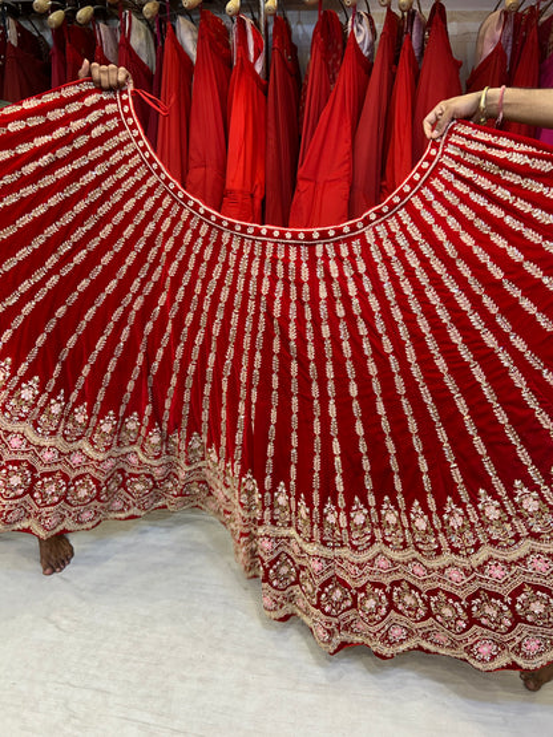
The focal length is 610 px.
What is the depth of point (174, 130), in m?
1.94
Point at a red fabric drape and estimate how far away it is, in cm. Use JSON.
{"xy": [281, 125], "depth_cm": 189.4}
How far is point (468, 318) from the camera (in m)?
1.42
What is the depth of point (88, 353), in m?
1.73
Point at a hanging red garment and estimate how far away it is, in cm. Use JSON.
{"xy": [332, 144], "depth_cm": 180.8}
